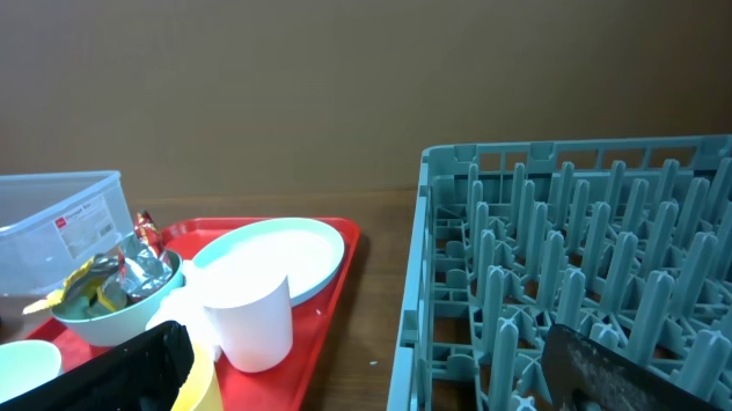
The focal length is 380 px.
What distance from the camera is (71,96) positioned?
25.36 inches

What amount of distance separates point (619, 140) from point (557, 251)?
241 mm

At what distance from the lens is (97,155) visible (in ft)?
2.257

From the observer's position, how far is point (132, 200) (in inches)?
27.77

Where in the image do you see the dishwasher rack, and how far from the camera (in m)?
(553, 153), 0.477 m

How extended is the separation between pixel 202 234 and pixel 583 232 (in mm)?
501

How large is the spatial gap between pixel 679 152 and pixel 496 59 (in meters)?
0.257

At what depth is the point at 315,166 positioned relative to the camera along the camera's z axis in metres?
0.639

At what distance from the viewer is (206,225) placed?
0.561 m

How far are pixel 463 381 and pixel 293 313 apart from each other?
17.8 centimetres

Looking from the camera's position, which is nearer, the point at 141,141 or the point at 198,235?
the point at 198,235

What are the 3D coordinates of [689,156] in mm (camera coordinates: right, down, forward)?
(394, -59, 456)

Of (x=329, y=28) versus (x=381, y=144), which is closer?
(x=329, y=28)

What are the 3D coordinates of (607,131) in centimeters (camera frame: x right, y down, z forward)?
(35.6, -10.9, 55.3)

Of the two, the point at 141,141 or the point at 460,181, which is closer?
the point at 460,181

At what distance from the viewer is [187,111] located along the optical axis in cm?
62.7

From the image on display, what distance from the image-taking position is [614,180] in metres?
0.426

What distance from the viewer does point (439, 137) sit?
1.938ft
